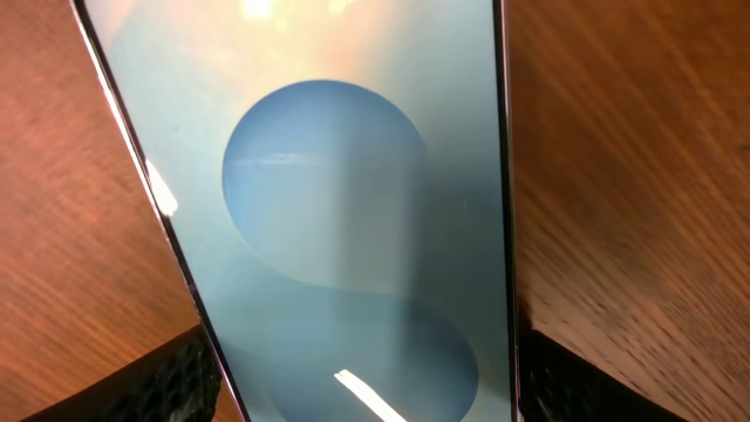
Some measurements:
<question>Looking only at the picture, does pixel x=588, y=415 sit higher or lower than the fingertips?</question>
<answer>Lower</answer>
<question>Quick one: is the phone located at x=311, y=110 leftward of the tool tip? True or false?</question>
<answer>True</answer>
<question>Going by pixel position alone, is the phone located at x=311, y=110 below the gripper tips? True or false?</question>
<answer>False</answer>
